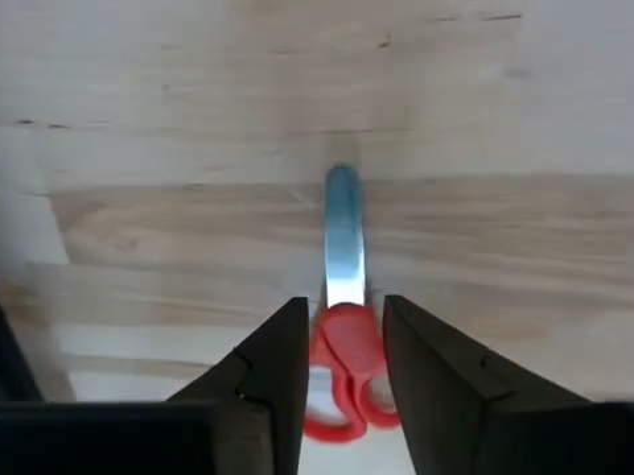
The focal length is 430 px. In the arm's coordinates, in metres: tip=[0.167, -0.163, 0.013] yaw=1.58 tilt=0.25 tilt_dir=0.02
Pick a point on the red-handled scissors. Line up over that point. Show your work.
Red-handled scissors: at (341, 356)
Where the gripper would land: (346, 275)
Offset right in the picture ≈ 0.000 m
Offset up in the picture ≈ -0.027 m
Picture right, in the arm's axes = (cos(yaw), sin(yaw)) = (cos(1.58), sin(1.58)) = (-0.009, 1.000)
Picture up, in the arm's axes = (-sin(yaw), cos(yaw)) = (-1.000, -0.009)
Move = offset right × picture right + offset up × picture up = 0.000 × (-0.009, 1.000) + (-0.027) × (-1.000, -0.009) = (0.027, 0.000) m
Target = tip + move = (0.167, -0.163) + (0.027, 0.000) = (0.194, -0.163) m
Distance to move = √(0.027² + 0.000²) = 0.027 m
Lined up before moving (within 0.02 m)? 0.027 ≥ 0.02, so no
